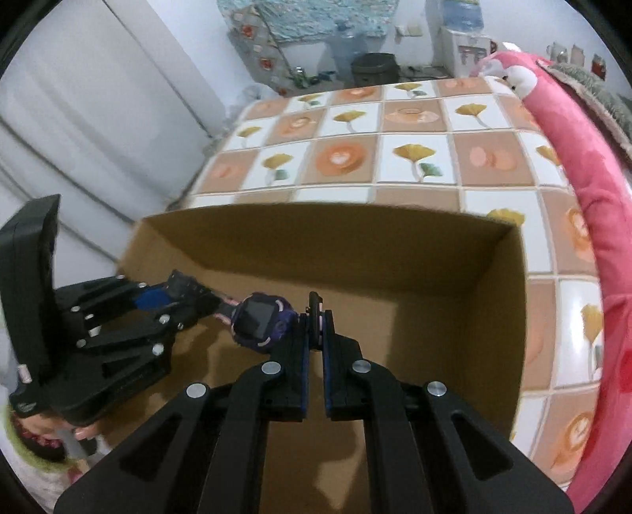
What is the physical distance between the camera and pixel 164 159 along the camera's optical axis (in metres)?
1.17

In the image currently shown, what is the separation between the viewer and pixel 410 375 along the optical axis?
161mm

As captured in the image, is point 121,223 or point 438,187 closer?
point 438,187

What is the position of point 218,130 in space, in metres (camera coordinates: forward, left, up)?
(1.489, 0.692, 0.955)

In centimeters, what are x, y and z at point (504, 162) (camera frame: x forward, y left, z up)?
(19.4, -21.5, 11.1)

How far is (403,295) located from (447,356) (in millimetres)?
62

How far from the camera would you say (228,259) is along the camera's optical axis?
0.750ft

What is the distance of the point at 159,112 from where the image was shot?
1.04 m

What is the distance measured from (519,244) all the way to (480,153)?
0.686 ft

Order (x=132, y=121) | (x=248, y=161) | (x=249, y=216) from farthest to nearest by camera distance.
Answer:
(x=132, y=121) → (x=248, y=161) → (x=249, y=216)

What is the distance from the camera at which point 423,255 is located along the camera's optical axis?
133 millimetres

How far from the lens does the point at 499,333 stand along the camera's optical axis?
92mm

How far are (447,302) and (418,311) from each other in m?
0.03

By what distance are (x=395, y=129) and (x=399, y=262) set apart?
237 millimetres

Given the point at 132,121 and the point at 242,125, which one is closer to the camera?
the point at 242,125

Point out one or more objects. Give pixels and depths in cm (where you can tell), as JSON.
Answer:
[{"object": "pink cushion", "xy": [573, 158]}, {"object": "box", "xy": [514, 316], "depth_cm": 7.9}, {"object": "table", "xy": [415, 158], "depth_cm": 25.3}, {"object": "watch", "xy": [261, 322]}, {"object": "thin strap", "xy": [315, 312]}]

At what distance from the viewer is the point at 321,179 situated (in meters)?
0.29

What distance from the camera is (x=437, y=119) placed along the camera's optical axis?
0.868 ft
